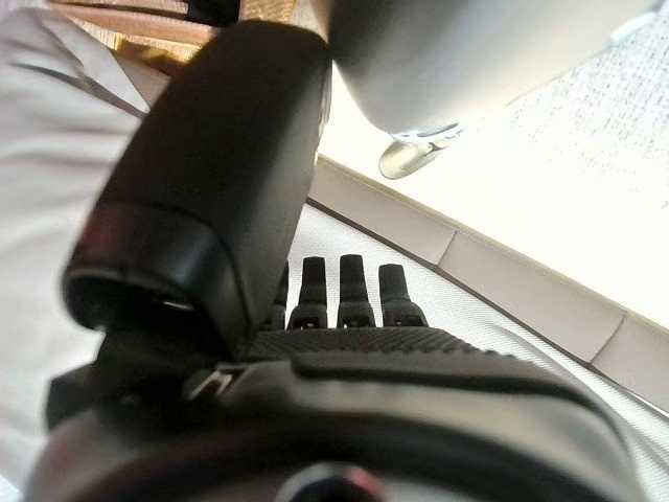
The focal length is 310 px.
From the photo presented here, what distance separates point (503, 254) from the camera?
435mm

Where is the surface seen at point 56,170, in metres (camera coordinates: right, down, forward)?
(-0.327, -0.101, 0.412)

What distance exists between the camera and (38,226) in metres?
0.40

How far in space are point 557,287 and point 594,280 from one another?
0.801 feet

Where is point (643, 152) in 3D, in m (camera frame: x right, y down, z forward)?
(0.537, -0.155, 0.501)

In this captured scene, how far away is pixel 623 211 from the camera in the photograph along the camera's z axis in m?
0.53

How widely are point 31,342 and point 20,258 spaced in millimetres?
115

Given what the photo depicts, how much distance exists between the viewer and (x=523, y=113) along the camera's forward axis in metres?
0.55

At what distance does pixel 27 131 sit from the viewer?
43.1cm

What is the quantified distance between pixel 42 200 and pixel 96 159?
8.3 centimetres

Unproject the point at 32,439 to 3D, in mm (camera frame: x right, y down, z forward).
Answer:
(-421, 292, 476)

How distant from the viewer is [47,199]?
401 mm

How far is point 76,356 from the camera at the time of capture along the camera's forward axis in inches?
16.00

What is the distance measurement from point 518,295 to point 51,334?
0.62 metres

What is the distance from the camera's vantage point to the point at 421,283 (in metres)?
0.40

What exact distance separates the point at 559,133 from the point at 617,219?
177mm

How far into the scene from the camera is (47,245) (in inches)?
15.49

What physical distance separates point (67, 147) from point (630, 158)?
85.2cm
